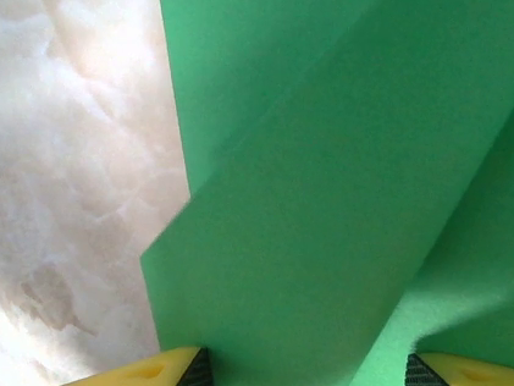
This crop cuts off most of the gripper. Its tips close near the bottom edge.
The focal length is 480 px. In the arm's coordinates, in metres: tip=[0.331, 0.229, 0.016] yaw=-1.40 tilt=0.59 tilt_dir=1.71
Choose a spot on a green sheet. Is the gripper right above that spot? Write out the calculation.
Green sheet: at (359, 37)
Where the gripper would land: (317, 368)
Error right in the image ≈ 0.005 m
Error up in the image ≈ 0.062 m
Image right, in the arm's axes = (cos(yaw), sin(yaw)) = (cos(-1.40), sin(-1.40)) = (0.170, -0.985)
Image up, in the arm's axes = (-sin(yaw), cos(yaw)) = (0.985, 0.170)
Move = error right · image right + error up · image up = 0.005 · (0.170, -0.985) + 0.062 · (0.985, 0.170) = (0.062, 0.006) m
New position = tip + move = (0.331, 0.229) + (0.062, 0.006) = (0.393, 0.235) m
Distance to move = √(0.062² + 0.006²) = 0.062 m
Lined up (within 0.02 m)? 0.062 ≥ 0.02, so no
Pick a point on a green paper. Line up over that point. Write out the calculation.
Green paper: at (297, 244)
Where the gripper would land: (317, 368)
Error right in the image ≈ -0.003 m
Error up in the image ≈ 0.027 m
Image right, in the arm's axes = (cos(yaw), sin(yaw)) = (cos(-1.40), sin(-1.40)) = (0.170, -0.985)
Image up, in the arm's axes = (-sin(yaw), cos(yaw)) = (0.985, 0.170)
Move = error right · image right + error up · image up = -0.003 · (0.170, -0.985) + 0.027 · (0.985, 0.170) = (0.026, 0.008) m
New position = tip + move = (0.331, 0.229) + (0.026, 0.008) = (0.357, 0.237) m
Distance to move = √(0.026² + 0.008²) = 0.027 m
Lined up before the move (within 0.02 m)? 0.027 ≥ 0.02, so no
